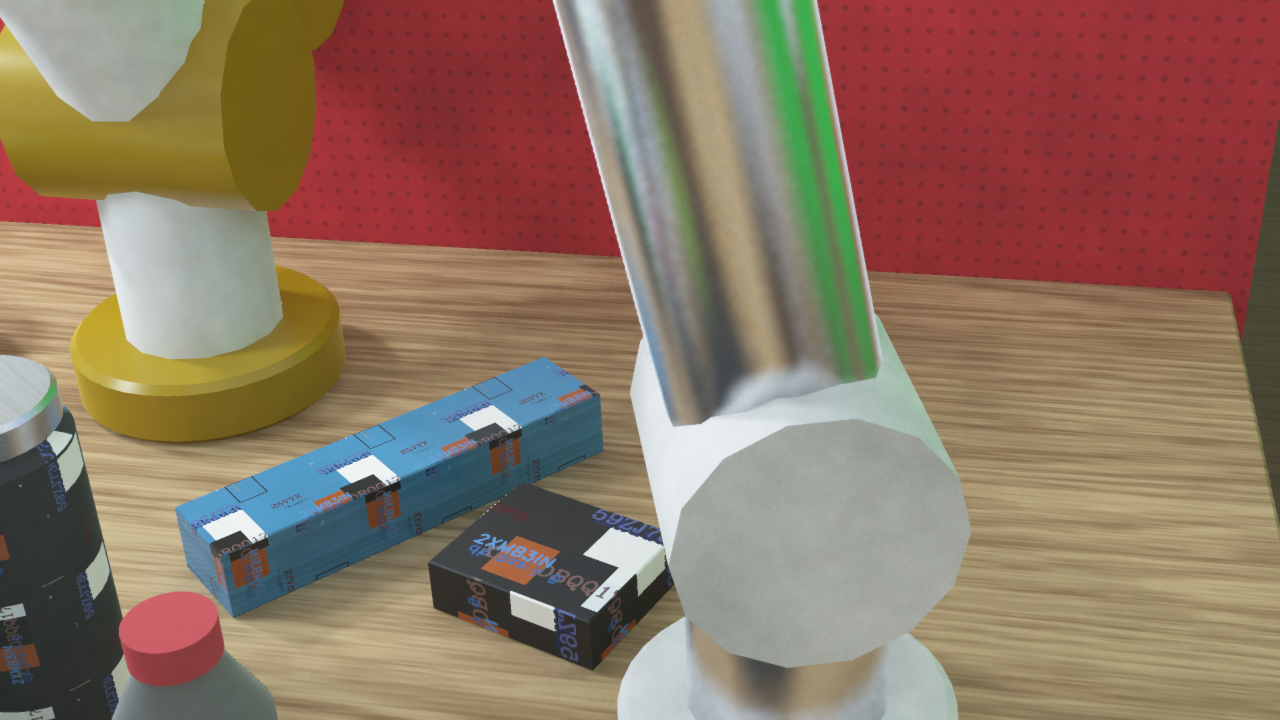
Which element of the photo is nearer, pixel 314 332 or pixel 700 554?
pixel 700 554

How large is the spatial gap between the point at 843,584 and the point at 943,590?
0.034m

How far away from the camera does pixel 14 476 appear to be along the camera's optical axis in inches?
23.71

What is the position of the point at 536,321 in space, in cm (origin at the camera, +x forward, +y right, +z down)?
(96.1, -5.9, -2.2)

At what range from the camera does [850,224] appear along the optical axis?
1.705ft

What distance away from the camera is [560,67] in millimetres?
972

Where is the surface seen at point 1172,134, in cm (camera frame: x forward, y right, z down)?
(92.1, 29.1, -12.3)

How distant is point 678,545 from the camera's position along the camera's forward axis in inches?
20.76

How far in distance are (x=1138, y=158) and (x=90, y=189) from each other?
0.555 meters

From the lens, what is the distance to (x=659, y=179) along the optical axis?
48.8 centimetres

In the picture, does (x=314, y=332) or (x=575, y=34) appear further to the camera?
(x=314, y=332)

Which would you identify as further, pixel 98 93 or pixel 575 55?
pixel 98 93

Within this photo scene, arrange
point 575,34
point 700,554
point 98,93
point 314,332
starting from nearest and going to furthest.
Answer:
point 575,34
point 700,554
point 98,93
point 314,332

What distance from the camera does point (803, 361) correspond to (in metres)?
0.519

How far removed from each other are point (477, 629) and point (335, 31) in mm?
417

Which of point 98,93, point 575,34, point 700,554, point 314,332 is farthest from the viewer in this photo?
point 314,332

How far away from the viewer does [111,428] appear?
34.27 inches

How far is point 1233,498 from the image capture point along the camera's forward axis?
0.790 meters

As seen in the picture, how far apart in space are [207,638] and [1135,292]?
62.3cm

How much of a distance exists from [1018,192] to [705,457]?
49.0 centimetres

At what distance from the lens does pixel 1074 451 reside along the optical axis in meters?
0.828

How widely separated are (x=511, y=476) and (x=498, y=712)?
0.154 metres

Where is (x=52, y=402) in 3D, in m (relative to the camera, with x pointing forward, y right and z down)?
(0.614, -0.214, 0.015)
